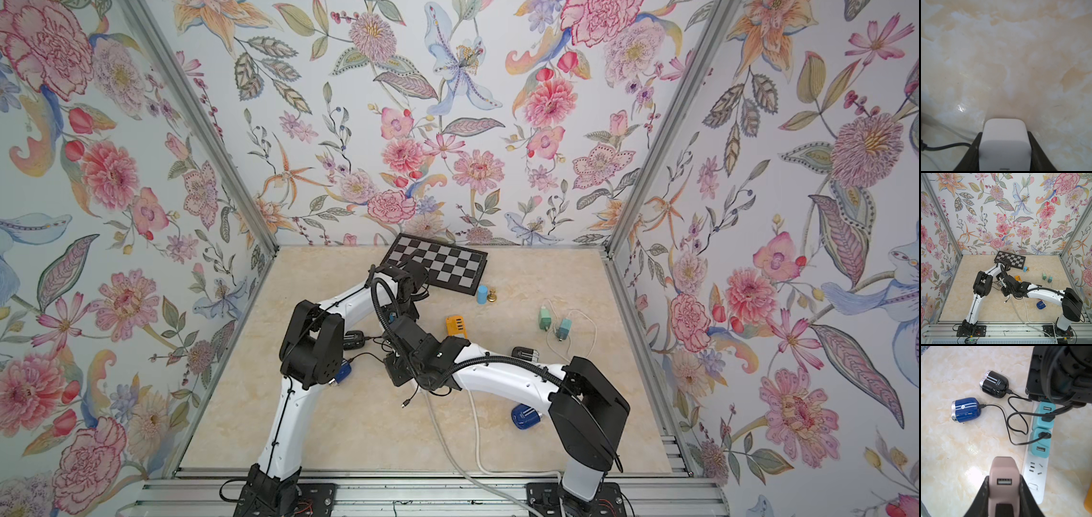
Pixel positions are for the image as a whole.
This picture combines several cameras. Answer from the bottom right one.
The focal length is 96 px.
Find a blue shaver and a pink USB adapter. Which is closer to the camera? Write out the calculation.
Blue shaver: at (965, 409), depth ≈ 22.8 cm
Pink USB adapter: at (1003, 468), depth ≈ 8.1 cm
Compare the depths: 8.1 < 22.8
Answer: pink USB adapter
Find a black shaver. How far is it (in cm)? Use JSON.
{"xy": [995, 384], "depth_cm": 23.1}
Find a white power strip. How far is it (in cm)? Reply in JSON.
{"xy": [1036, 471], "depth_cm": 17.7}
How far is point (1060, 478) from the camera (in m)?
0.190
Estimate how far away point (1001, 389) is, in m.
0.228
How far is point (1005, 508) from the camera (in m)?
0.074
